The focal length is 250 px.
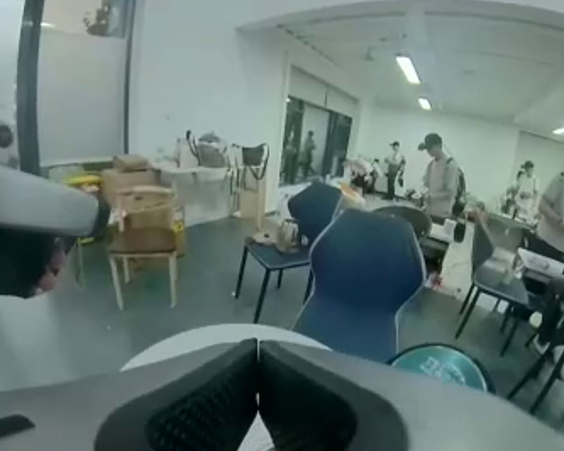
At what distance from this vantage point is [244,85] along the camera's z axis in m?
3.443

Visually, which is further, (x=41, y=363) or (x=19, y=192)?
(x=41, y=363)

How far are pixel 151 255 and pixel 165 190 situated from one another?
1.714 feet

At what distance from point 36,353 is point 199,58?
3.339m

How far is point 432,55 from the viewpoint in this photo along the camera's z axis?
3251mm

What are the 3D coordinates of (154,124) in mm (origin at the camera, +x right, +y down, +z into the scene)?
(-1428, -1146, 2580)

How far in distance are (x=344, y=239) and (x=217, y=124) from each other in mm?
2849

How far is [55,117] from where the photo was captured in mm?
1982

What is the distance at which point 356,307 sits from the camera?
1.170 meters

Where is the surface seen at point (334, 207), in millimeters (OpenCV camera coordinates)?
(331, -110, 1610)

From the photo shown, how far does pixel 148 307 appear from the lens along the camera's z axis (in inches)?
66.59

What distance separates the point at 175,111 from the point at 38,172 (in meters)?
1.679

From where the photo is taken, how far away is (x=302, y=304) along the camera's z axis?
2.003m

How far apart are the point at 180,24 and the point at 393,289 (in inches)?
130.67

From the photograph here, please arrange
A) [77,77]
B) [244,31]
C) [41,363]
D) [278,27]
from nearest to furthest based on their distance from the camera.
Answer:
[41,363]
[77,77]
[244,31]
[278,27]

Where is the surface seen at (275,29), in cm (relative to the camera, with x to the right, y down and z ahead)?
(-5.2, -313.1, 351.0)

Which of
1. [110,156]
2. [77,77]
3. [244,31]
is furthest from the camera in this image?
[244,31]

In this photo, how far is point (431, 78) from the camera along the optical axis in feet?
14.205

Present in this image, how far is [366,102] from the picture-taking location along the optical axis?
6.062 metres

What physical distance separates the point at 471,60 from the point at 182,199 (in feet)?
15.344

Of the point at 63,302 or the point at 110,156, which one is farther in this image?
the point at 110,156

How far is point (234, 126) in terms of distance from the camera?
3.539 metres

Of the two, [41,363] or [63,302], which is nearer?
[41,363]
